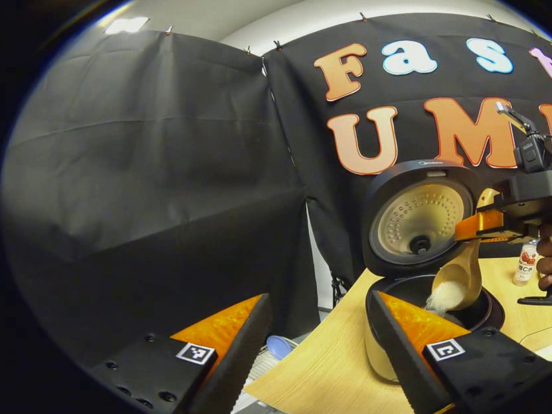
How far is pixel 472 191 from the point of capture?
8.85 inches

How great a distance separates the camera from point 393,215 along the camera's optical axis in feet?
0.982

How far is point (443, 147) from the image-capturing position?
1.792ft

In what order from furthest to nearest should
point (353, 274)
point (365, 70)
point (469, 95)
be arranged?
point (353, 274) > point (365, 70) > point (469, 95)

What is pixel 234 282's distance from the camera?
0.733 m

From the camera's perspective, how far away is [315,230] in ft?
3.715

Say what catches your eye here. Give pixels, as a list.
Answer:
- dark inner pot (483, 311)
- rice cooker (383, 358)
- wooden table (327, 378)
- wooden spoon (458, 284)

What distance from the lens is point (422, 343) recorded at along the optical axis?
58 mm

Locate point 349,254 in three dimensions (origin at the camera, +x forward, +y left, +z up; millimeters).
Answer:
(1125, -407, -312)

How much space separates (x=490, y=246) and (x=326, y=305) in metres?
1.143

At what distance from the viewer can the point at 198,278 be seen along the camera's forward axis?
2.022ft

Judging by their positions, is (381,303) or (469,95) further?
(469,95)

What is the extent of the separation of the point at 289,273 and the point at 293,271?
0.034 metres

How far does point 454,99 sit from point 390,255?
0.689 metres

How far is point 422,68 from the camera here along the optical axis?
0.506m

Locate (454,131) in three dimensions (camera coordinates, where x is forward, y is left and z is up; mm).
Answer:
(497, -599, 309)

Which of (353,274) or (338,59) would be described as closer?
(338,59)

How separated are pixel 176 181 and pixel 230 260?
1.154 ft
